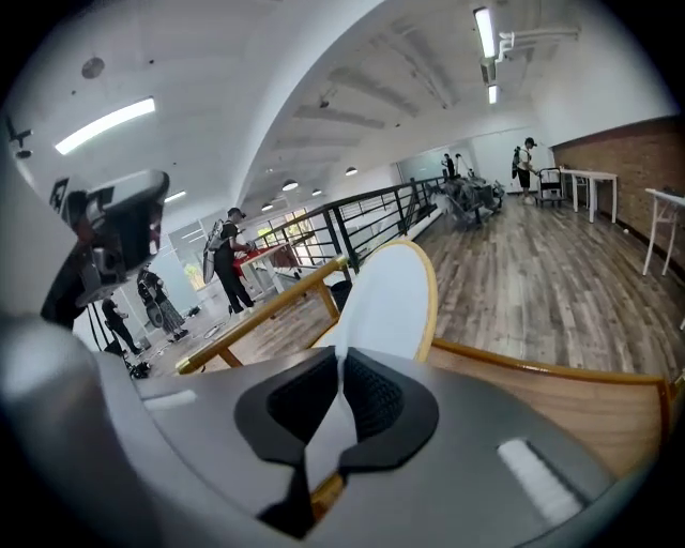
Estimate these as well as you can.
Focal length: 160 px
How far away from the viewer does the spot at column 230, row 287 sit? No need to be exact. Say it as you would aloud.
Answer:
Seven feet.
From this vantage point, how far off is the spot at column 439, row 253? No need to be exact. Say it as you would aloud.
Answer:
Six feet.
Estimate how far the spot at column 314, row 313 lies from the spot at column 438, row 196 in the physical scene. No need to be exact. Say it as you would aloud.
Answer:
Eight feet.
